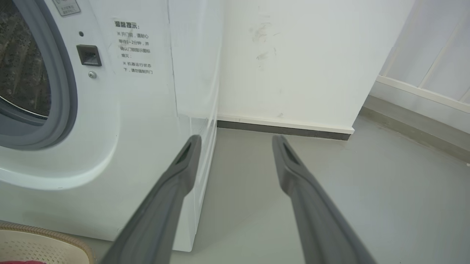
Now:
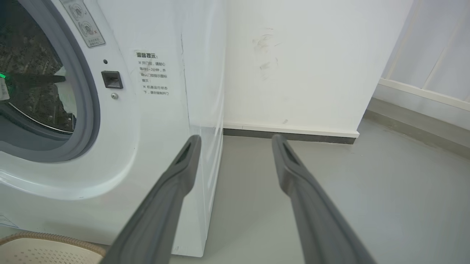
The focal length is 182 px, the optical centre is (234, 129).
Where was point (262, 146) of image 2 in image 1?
[258, 141]
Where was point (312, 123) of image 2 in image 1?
[308, 117]
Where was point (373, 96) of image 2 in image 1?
[370, 94]
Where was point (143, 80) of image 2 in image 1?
[123, 55]
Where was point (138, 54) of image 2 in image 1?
[116, 23]
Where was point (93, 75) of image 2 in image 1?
[67, 50]
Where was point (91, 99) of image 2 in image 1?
[66, 78]
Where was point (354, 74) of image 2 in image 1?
[353, 69]
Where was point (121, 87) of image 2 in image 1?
[99, 64]
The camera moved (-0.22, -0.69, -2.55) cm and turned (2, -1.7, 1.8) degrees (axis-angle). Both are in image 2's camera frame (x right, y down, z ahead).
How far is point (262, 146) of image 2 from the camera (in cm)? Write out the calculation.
In image 1: (258, 141)
Lens distortion: small
Corrected for the turn = (258, 141) rotated by (-2, 1.7, -1.8) degrees = (264, 147)
Shift in x = 264 - 262 = 2 px, too small to triangulate
Depth ≈ 92.3 cm
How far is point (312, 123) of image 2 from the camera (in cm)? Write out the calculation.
In image 1: (308, 117)
Lens distortion: small
Corrected for the turn = (308, 117) rotated by (-2, 1.7, -1.8) degrees = (314, 121)
Shift in x = 314 - 312 = 2 px, too small to triangulate
Depth ≈ 92.0 cm
